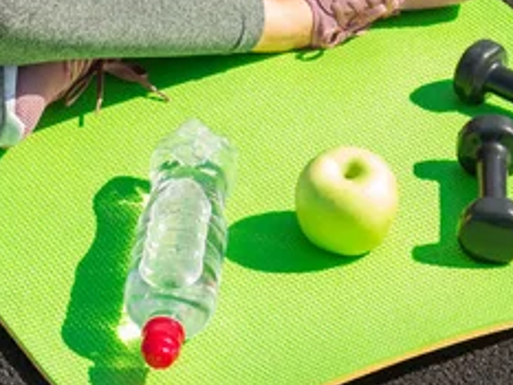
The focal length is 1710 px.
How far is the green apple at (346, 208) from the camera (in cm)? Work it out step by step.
Edges: (346, 145), (346, 257)
True size ≈ 15.8 cm
Apparent size = 257 − 145 = 112 px
Depth = focal length × true size / apparent size = 1710 × 15.8 / 112 = 241.2 cm
